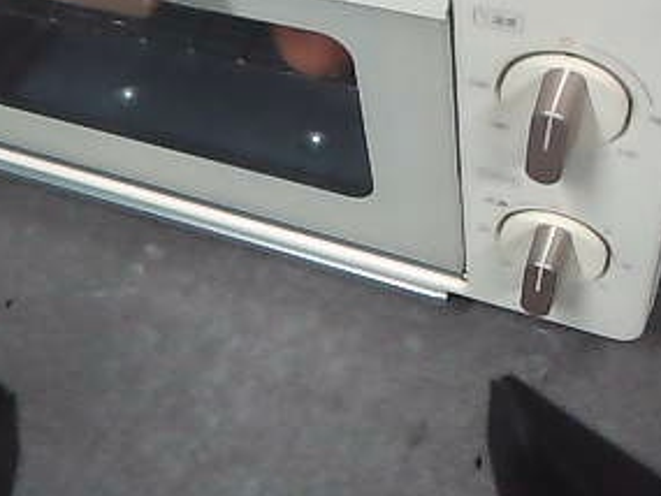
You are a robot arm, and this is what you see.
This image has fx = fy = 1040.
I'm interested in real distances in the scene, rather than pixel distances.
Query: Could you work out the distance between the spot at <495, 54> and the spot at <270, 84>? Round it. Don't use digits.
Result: twenty-two centimetres
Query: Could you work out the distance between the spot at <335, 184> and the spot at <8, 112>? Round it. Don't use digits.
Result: sixteen centimetres
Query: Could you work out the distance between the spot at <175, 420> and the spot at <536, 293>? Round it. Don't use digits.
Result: sixteen centimetres
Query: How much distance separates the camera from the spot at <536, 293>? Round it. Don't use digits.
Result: thirty-five centimetres
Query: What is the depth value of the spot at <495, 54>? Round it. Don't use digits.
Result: twenty-nine centimetres
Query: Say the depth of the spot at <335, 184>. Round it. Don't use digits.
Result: forty centimetres
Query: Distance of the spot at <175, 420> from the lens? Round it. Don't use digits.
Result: forty-two centimetres
